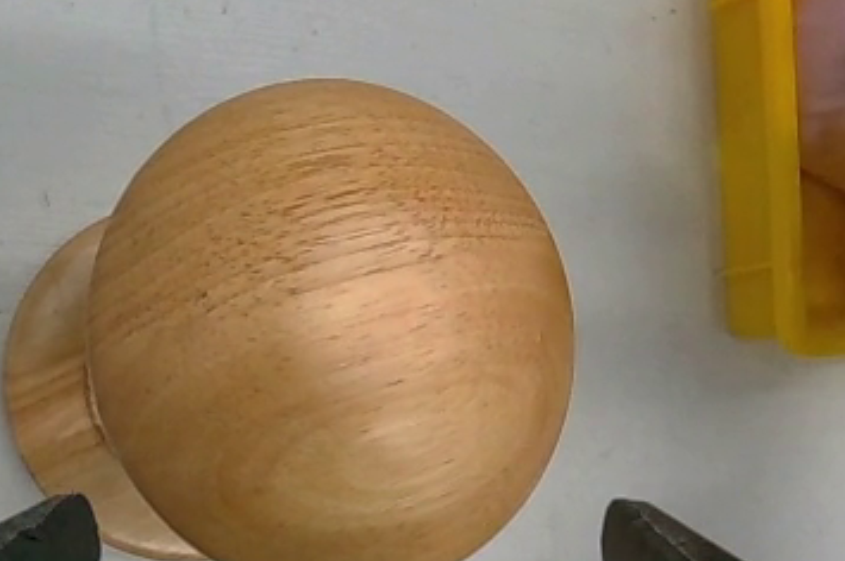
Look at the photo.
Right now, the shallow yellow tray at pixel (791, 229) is 40.6cm from the gripper tips.
